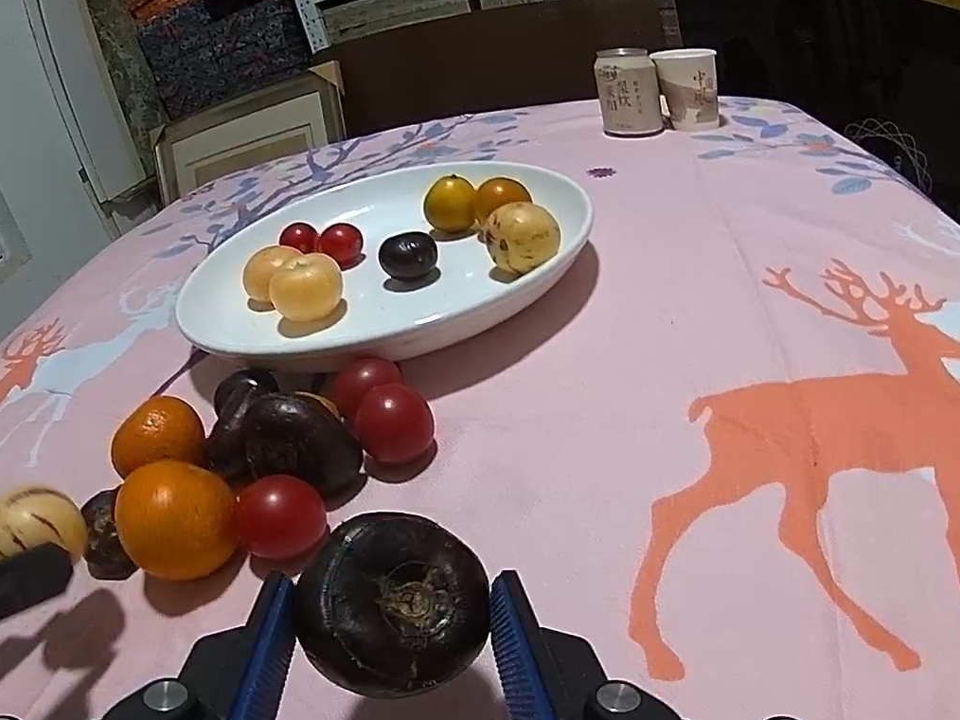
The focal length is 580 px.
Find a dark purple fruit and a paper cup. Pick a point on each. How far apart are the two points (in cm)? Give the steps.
Dark purple fruit: pixel (393, 599), depth ~ 11.5 cm
Paper cup: pixel (687, 73), depth ~ 43.7 cm
Gap in the image plane ~ 48.6 cm
Depth gap = 43.7 - 11.5 = 32.2 cm
Distance = sqrt(gap in the image plane**2 + depth gap**2) = sqrt(48.6**2 + 32.2**2) = 58.3 cm
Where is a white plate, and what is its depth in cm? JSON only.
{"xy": [204, 304], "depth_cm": 34.8}
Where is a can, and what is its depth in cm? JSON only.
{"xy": [625, 73], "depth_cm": 45.4}
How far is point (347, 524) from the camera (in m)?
0.12
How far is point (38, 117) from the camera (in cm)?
121.4
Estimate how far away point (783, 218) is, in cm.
29.7
